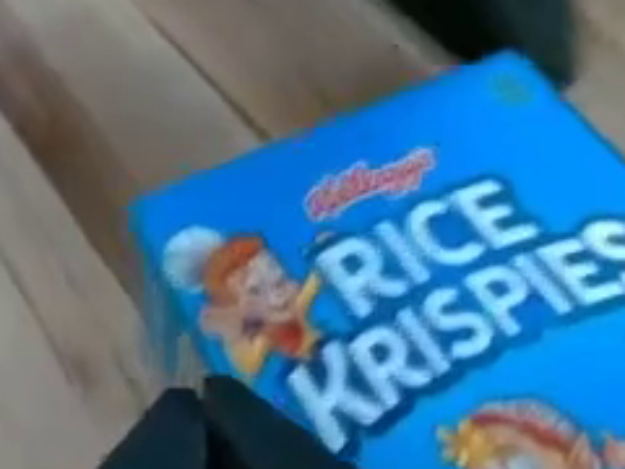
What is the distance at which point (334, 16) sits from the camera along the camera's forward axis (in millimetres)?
213

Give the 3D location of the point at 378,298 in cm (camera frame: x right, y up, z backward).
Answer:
(0.8, -0.9, -11.7)

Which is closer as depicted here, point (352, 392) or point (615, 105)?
point (352, 392)

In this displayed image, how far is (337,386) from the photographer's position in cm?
10.9

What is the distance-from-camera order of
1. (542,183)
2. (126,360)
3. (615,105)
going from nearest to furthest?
(542,183) → (126,360) → (615,105)

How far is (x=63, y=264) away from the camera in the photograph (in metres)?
0.165

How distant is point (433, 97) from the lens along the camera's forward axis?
14.0 centimetres

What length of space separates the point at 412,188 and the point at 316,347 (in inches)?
1.19

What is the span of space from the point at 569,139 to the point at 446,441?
0.054m

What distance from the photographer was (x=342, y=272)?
0.390 feet

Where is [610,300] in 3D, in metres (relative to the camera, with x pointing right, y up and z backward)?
(0.038, -0.009, -0.121)

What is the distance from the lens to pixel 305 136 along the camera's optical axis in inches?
5.23

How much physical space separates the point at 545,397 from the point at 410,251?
2.5cm

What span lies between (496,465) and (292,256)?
37mm

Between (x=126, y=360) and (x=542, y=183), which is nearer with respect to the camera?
(x=542, y=183)

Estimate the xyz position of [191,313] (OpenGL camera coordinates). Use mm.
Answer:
(-16, -11, -113)

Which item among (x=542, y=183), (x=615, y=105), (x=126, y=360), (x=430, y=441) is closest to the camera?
(x=430, y=441)

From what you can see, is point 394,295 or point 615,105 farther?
point 615,105

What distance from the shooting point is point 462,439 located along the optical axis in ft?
0.351

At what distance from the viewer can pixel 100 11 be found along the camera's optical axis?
0.206m

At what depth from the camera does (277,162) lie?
5.10 inches

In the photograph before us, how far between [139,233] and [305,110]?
0.082 meters

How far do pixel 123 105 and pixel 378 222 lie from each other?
8.8cm
